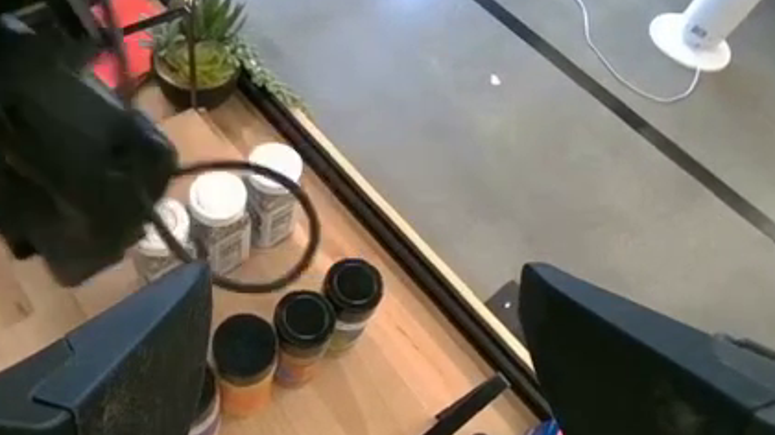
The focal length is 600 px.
If the camera had to face the white-lidded jar located at column 220, row 218 squarely, which way would it rotate, left or right?

Left.

Would the white-lidded jar located at column 220, row 218 sit on the left once the photo is rotated through 180 degrees?

No.

